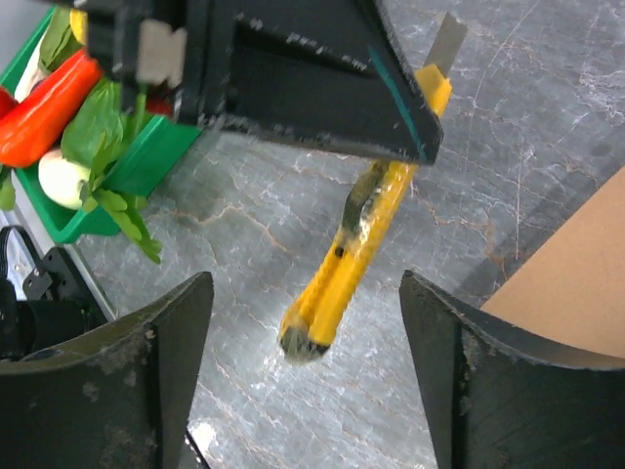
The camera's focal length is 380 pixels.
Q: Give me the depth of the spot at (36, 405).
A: 5.3 centimeters
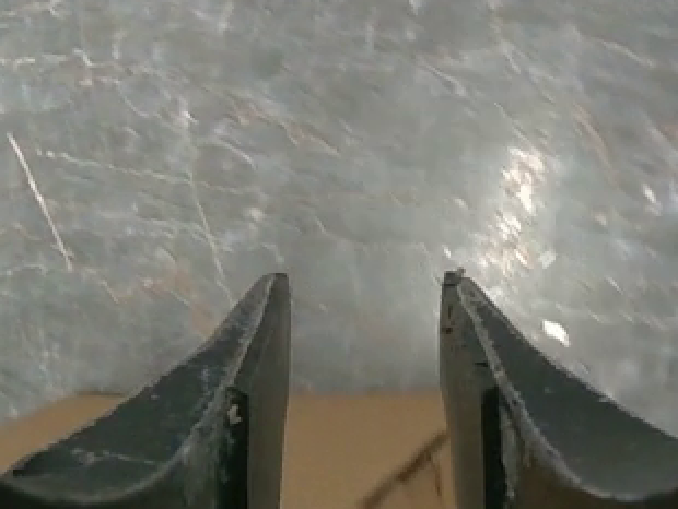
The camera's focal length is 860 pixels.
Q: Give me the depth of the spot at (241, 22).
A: 31.1 centimeters
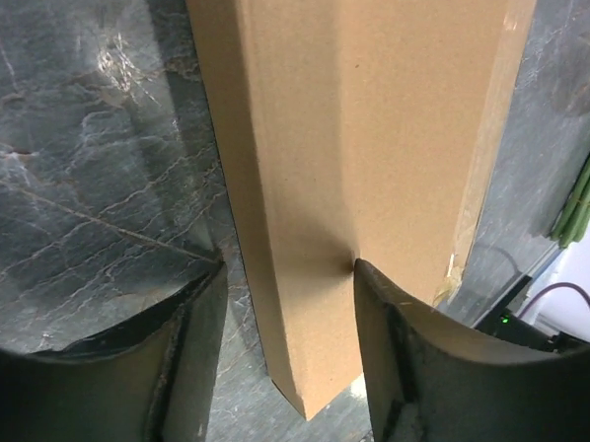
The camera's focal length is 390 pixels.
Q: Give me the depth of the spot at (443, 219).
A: 18.4 centimeters
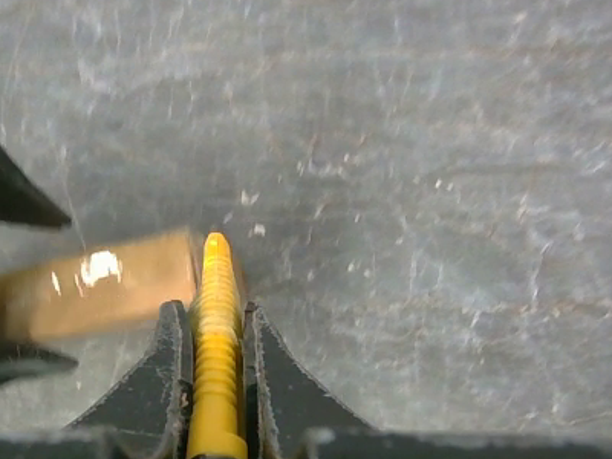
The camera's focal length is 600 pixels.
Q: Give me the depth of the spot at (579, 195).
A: 38.4 centimeters
